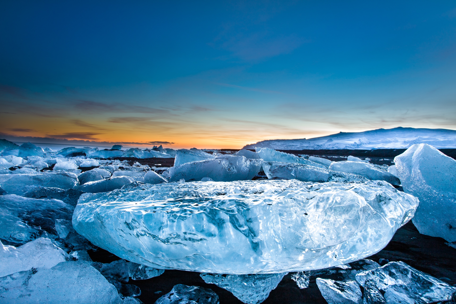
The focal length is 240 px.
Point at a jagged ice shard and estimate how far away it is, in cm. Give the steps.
Pixel: (245, 223)
Opposite edges: (75, 226), (412, 215)
Size in the image = sqrt((412 - 75)**2 + (226 - 215)**2) = 337 px
True size ~ 115.0 cm
Depth = focal length * true size / size in the image = 240 * 115.0 / 337 = 81.9 cm
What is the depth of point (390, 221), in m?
0.908
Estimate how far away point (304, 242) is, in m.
0.759
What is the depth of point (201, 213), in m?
0.789
